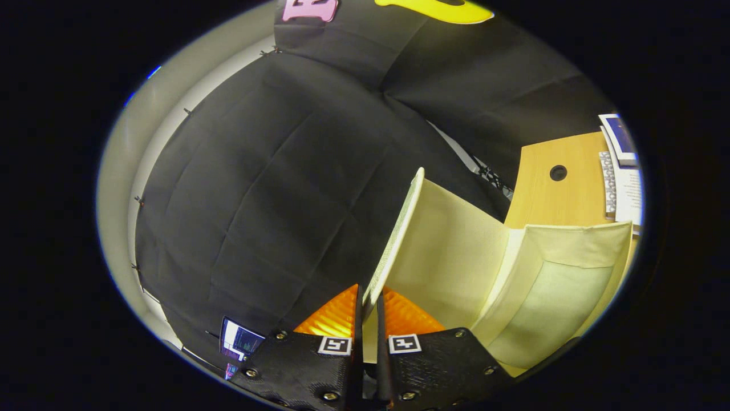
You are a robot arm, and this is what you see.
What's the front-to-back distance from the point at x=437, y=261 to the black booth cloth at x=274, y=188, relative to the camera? Approximately 44.6 centimetres.
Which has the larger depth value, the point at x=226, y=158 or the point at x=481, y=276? The point at x=226, y=158 is the more distant one.
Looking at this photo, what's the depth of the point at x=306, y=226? Looks like 66.5 centimetres.
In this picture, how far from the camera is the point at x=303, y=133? 64.1 centimetres.
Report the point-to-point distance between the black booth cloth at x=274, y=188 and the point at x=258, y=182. About 7.1 centimetres.
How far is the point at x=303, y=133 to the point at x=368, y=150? It's about 27.4 centimetres.
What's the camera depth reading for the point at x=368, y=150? Looks like 70.4 centimetres.
